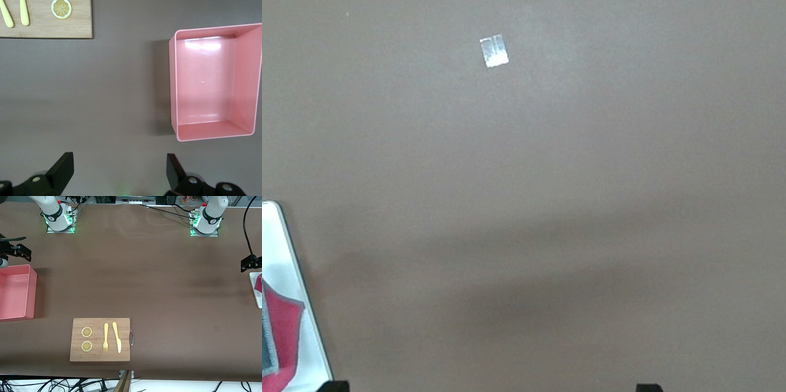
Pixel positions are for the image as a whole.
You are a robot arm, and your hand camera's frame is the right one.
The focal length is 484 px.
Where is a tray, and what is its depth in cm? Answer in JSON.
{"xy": [283, 266], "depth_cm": 55.4}
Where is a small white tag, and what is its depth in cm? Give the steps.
Position in the image: (493, 50)
Edges: (490, 36), (498, 66)
Size in pixels = √((498 − 490)² + (66 − 36)²) = 31 px
Physical size ≈ 3.2 cm
Depth = focal length × physical size / size in pixels = 484 × 3.2 / 31 = 50.0 cm
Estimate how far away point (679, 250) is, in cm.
54.0
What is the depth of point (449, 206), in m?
0.54
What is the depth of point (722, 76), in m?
0.50
